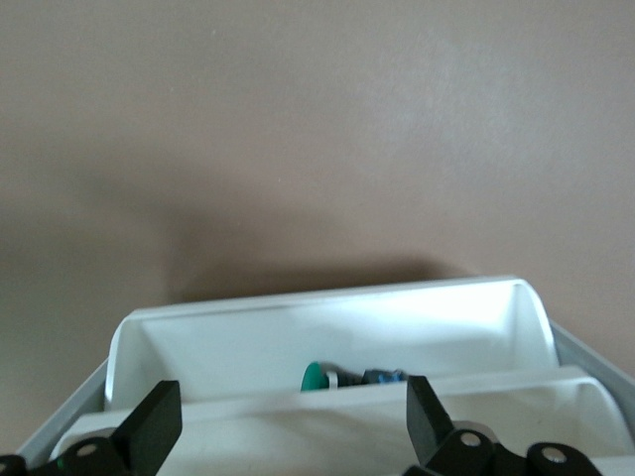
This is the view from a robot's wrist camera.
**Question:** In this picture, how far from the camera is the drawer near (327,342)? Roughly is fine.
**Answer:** 244 mm.

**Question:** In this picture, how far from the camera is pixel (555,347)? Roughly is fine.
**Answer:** 209 mm.

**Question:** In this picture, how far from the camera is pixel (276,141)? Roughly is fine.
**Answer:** 300 mm.

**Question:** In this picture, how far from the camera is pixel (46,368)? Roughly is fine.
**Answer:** 353 mm.

